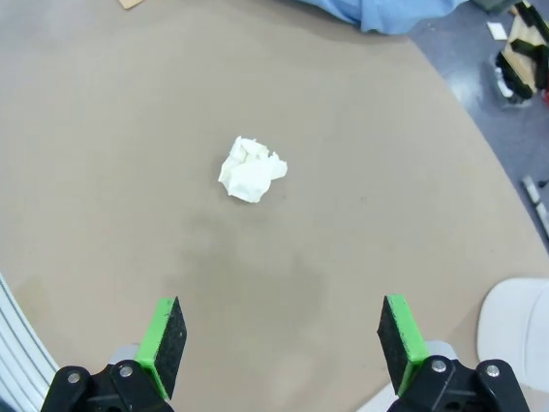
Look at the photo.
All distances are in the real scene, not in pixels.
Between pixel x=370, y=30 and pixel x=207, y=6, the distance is 213 millimeters.
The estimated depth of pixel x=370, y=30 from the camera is 414 millimeters.
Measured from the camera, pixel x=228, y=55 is 382 millimeters away.
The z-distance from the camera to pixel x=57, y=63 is 353 millimeters.
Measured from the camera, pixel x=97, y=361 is 321 millimeters away.
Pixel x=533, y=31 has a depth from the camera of 1626 millimeters.
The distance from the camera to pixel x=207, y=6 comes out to 387 millimeters.
